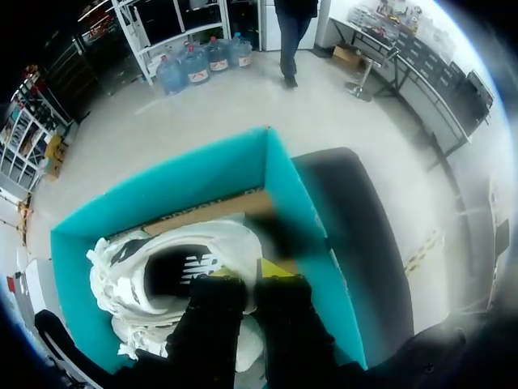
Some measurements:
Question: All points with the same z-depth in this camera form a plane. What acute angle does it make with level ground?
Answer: Roughly 19°

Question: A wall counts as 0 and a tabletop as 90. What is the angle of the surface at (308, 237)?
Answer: Roughly 1°

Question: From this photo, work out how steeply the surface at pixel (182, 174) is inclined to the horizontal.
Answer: Roughly 88°

